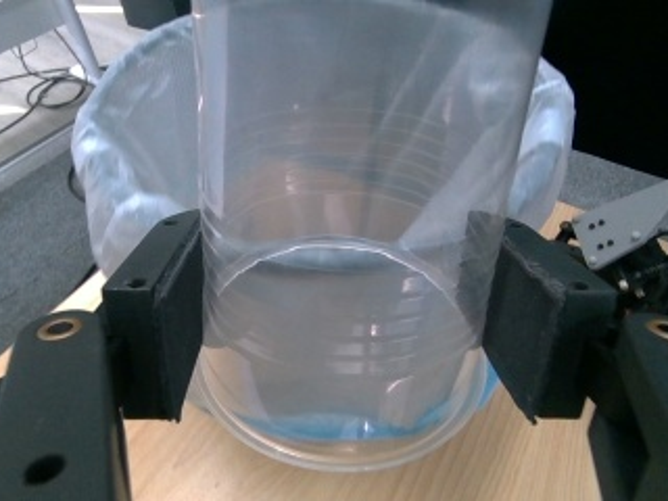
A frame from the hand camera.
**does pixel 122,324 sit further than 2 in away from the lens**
yep

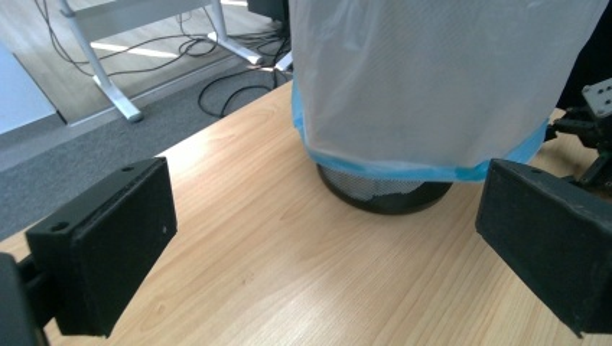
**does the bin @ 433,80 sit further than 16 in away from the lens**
nope

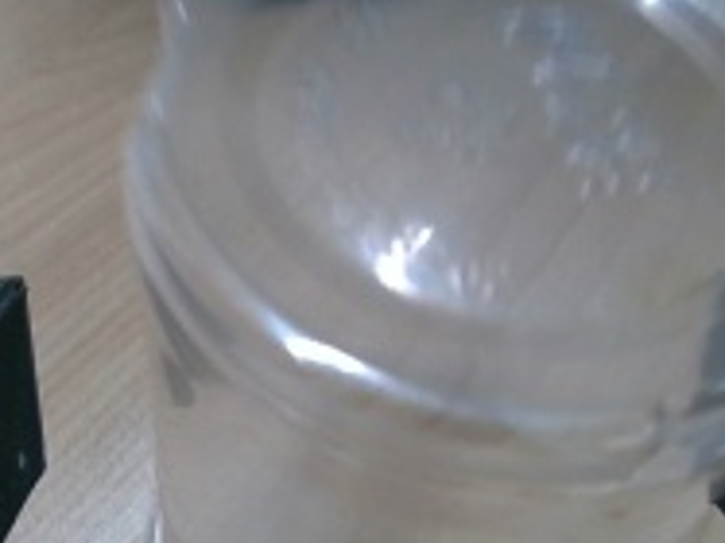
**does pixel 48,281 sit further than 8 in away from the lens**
nope

